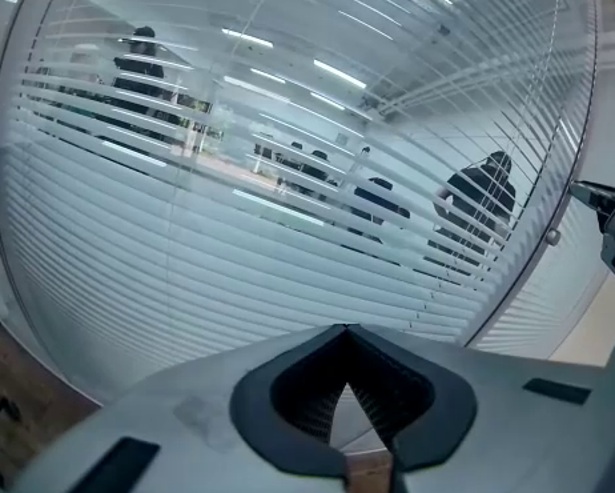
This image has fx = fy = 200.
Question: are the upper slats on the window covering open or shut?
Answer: open, you can see through them

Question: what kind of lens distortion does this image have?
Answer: strong fisheye curvature

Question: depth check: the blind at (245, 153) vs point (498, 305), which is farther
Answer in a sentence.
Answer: Between the blind at (245, 153) and point (498, 305), the more distant from the lens is point (498, 305).

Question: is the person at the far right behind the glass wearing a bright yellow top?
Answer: No, the top on the person at the far right is dark.

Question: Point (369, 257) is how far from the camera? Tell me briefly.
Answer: By my estimate, point (369, 257) is 0.229 m from the camera.

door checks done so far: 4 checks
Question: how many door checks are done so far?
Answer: 4 checks

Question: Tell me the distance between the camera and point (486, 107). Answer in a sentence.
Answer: From where the picture was taken, point (486, 107) is about 0.144 m away.

